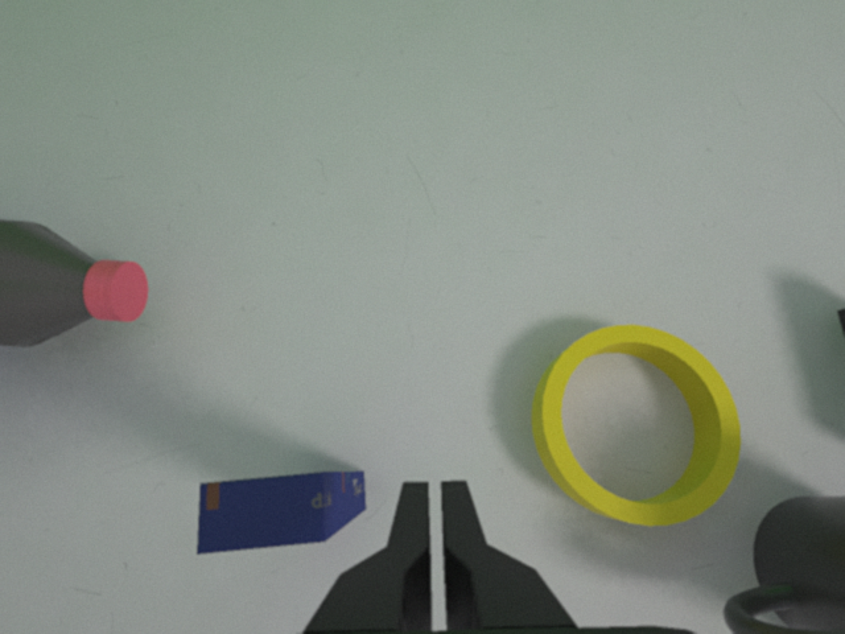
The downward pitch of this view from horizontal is 73 degrees.
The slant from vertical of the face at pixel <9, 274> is 60 degrees.
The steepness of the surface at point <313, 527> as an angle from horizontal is 1 degree.
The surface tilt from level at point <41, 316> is 66 degrees.
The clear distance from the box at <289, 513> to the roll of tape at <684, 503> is 3.5 inches.
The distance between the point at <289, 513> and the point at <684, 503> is 7.2 inches.
